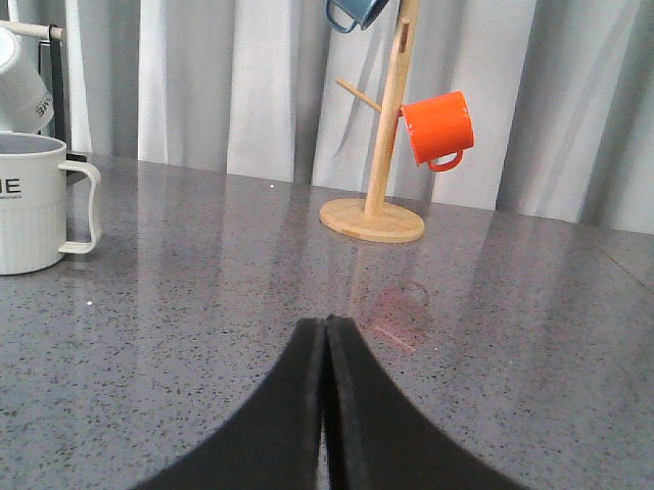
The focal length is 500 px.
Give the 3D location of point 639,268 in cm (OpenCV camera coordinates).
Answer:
(37.5, 4.3, 60.4)

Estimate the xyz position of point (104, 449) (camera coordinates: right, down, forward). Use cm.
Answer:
(-10.8, 10.7, 25.1)

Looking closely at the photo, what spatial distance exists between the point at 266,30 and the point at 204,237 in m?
0.331

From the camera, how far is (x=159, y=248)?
481 mm

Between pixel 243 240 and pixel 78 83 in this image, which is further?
pixel 78 83

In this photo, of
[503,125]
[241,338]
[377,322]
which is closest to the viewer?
[241,338]

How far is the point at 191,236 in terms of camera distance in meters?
0.521

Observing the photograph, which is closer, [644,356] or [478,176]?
[644,356]

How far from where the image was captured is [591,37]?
2.183ft

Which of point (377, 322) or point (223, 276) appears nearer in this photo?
point (377, 322)

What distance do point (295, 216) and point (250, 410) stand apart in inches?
21.62

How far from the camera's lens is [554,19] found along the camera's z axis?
2.223 feet

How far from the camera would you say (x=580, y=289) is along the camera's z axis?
0.521m

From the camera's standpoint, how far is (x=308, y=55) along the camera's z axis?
73.2 cm

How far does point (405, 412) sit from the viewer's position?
2.95 inches

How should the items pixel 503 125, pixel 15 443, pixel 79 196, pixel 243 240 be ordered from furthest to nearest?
pixel 503 125
pixel 79 196
pixel 243 240
pixel 15 443

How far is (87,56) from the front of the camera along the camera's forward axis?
723mm

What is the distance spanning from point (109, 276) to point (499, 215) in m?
0.541

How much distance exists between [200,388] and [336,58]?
53.3cm

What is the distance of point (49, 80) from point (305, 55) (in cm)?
33.4

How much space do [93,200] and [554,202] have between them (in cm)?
63.4

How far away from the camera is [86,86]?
0.739m

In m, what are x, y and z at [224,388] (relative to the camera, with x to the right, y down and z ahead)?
(-0.060, 0.094, 0.304)
